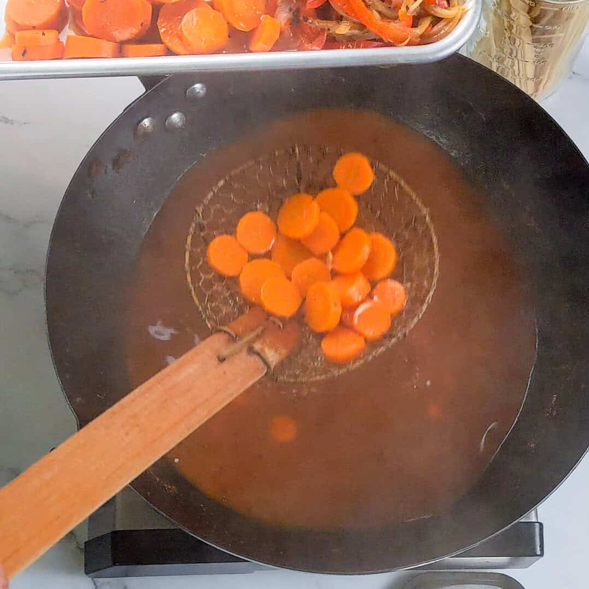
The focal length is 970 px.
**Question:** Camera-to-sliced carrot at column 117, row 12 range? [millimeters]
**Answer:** 506 mm

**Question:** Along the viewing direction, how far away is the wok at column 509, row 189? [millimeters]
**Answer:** 565 mm

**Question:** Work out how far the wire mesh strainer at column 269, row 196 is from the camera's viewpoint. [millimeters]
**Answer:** 569 mm

